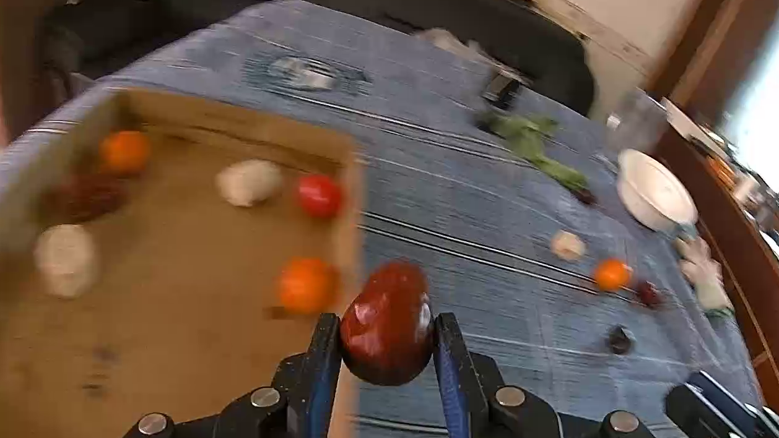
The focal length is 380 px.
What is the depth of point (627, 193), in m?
0.47
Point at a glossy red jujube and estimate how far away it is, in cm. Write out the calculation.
Pixel: (387, 331)
Edge pixels: (340, 325), (430, 321)
Span in the image = √((430 − 340)² + (325 − 321)²) = 90 px
True span ≈ 2.6 cm
Distance from the camera = focal length × true span ÷ span in the image = 380 × 2.6 ÷ 90 = 11.0 cm
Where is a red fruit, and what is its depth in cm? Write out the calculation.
Pixel: (320, 195)
Edge pixels: (316, 218), (322, 174)
Span in the image = √((322 − 316)² + (218 − 174)²) = 44 px
True span ≈ 3.0 cm
Distance from the camera = focal length × true span ÷ span in the image = 380 × 3.0 ÷ 44 = 25.9 cm
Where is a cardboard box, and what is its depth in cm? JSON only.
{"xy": [80, 364], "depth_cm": 12.6}
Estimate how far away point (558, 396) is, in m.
0.22
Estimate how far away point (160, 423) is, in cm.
6.5
